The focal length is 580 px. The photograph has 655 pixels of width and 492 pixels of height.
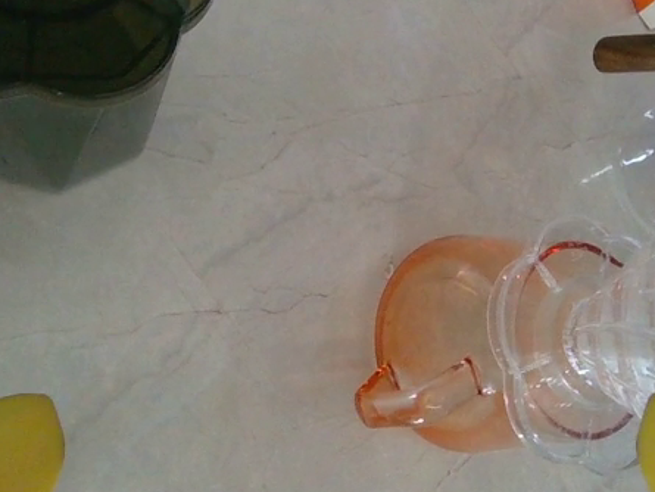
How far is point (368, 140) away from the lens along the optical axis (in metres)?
0.300

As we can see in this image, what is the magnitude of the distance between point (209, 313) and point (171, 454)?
0.188 ft

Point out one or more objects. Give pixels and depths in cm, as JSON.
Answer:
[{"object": "orange stand", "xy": [451, 336], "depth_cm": 29.6}]

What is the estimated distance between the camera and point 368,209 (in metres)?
0.293

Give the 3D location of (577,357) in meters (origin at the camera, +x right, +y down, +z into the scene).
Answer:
(0.089, 0.039, 0.204)

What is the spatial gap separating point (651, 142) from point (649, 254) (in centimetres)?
28.2

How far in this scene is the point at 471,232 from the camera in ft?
1.043

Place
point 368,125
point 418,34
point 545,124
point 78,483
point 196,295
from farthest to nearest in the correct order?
point 545,124 > point 418,34 > point 368,125 > point 196,295 > point 78,483

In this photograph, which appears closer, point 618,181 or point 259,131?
point 259,131

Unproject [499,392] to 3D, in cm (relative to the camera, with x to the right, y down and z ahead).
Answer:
(6.4, 5.4, 21.5)

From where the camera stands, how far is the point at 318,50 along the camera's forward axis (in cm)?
29.7

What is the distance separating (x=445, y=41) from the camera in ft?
1.095

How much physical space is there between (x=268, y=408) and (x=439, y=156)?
160 millimetres

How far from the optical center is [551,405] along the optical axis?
20.8 centimetres

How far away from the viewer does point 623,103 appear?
1.287 feet

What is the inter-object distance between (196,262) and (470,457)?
16.7cm

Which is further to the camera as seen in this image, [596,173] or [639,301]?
[596,173]

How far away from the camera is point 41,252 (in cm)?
22.9
